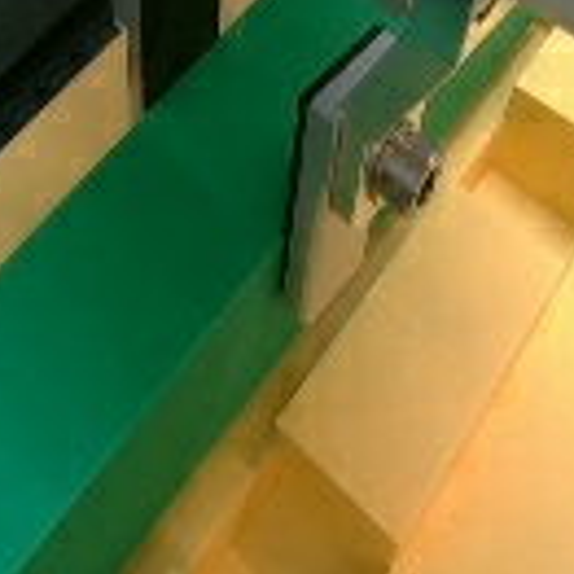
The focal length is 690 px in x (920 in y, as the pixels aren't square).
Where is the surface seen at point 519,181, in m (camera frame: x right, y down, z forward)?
(0.067, -0.023, 0.213)

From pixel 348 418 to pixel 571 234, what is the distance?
3.58 inches

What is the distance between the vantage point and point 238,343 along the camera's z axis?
134 mm

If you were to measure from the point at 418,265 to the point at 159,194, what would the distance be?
0.234ft

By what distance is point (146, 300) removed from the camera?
120mm

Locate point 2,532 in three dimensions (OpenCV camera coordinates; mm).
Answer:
(-44, 28, 99)

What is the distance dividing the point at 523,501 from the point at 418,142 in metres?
0.078

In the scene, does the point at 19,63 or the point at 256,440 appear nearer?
the point at 256,440

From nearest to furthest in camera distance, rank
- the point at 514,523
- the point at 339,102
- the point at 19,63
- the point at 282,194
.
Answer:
the point at 339,102, the point at 282,194, the point at 514,523, the point at 19,63

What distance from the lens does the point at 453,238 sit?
0.178 metres

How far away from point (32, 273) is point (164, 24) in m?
0.048

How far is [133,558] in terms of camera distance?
0.148 metres

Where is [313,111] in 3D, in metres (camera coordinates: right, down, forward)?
(0.004, -0.020, 0.109)

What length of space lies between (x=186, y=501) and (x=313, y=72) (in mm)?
77

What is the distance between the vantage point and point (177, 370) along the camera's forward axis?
11.5 cm

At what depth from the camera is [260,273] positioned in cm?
12.8

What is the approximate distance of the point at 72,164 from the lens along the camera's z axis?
18.4 cm

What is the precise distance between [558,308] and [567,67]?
57mm

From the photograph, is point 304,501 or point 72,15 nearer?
point 304,501

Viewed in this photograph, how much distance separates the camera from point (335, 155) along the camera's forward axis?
0.361 ft

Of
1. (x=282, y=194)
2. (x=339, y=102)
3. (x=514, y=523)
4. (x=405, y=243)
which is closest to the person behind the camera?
(x=339, y=102)

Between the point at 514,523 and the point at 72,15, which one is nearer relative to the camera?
the point at 514,523

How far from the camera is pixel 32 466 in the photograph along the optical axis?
10.4 centimetres
